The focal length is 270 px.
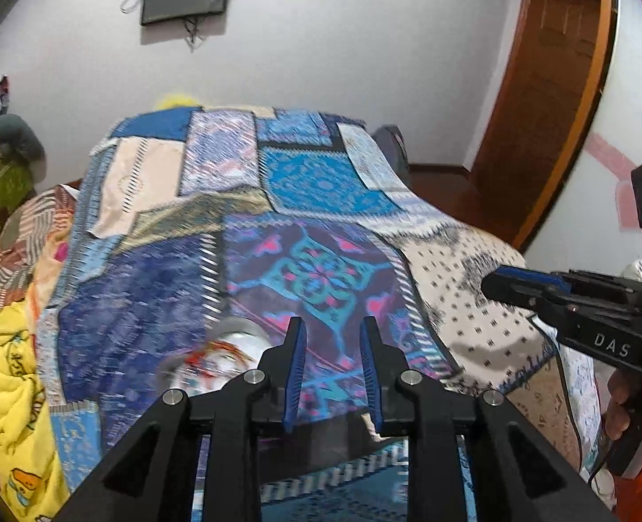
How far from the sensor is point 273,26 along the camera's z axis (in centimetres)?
91.8

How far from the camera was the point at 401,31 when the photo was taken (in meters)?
1.070

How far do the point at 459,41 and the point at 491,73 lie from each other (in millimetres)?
438

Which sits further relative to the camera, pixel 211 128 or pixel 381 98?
pixel 381 98

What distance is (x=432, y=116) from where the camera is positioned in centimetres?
156.9

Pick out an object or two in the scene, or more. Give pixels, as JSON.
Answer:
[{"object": "yellow blanket", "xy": [10, 392]}, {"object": "wooden door", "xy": [550, 104]}]

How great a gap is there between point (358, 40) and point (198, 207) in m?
1.343

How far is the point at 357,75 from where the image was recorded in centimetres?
123.7

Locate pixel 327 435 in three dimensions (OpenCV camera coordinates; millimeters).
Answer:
(4, 134, 178)

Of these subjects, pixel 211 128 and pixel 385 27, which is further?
pixel 385 27

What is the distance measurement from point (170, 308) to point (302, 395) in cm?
14.3

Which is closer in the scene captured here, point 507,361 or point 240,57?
point 507,361

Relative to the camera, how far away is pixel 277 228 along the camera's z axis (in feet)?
1.026

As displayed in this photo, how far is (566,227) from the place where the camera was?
30.65 inches

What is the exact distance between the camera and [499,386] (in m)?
0.193

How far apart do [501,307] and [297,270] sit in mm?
223

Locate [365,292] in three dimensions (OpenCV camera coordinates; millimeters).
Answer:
(44, 31, 270)

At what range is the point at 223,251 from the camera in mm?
268
